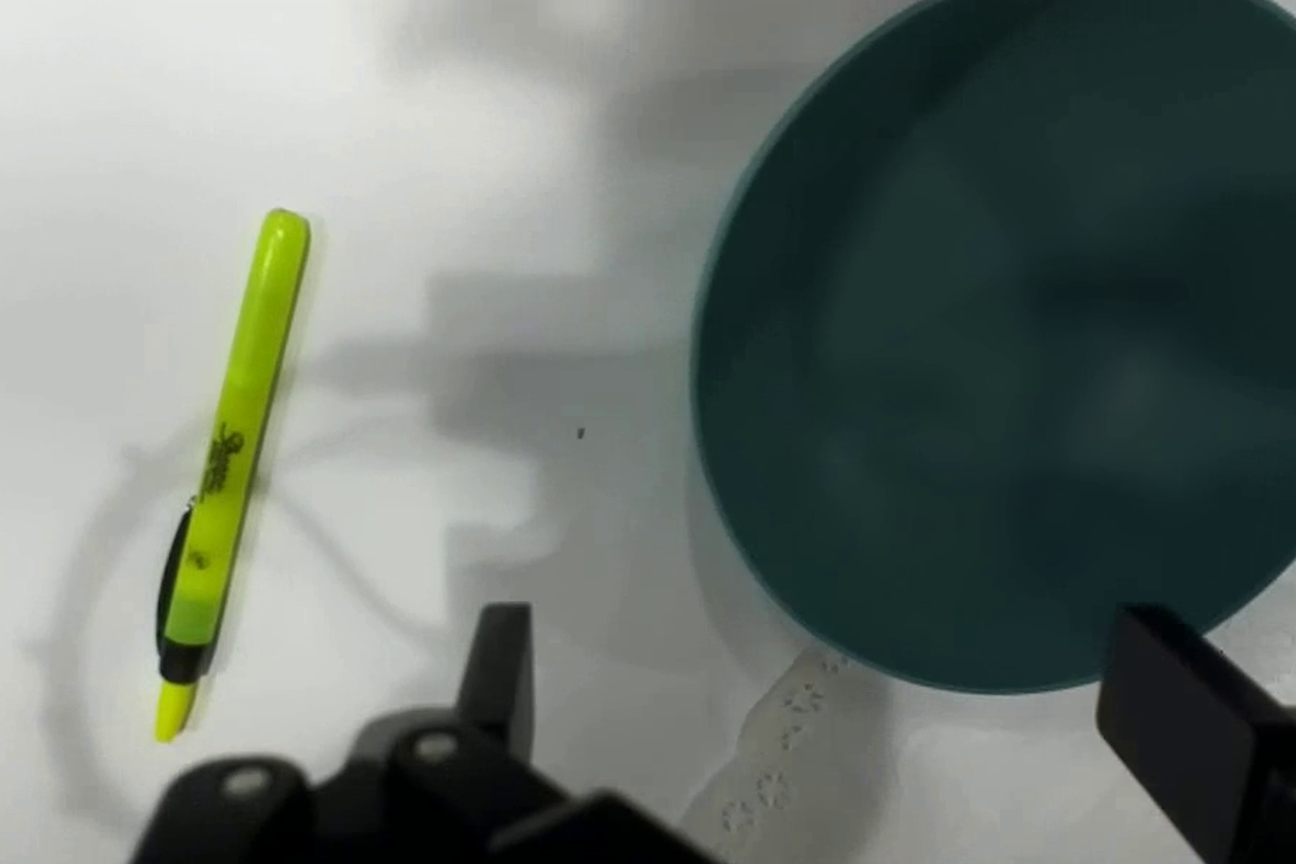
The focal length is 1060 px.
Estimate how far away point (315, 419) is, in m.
0.31
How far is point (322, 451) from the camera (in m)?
0.32
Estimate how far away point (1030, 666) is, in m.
0.29
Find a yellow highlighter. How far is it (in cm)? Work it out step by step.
Pixel: (192, 594)
Opposite edges: (158, 738), (284, 211)
Size in pixels = √((284 − 158)² + (738 − 211)²) = 542 px
True size ≈ 16.7 cm
Distance from the camera = focal length × true size ÷ size in pixels = 1060 × 16.7 ÷ 542 = 32.7 cm
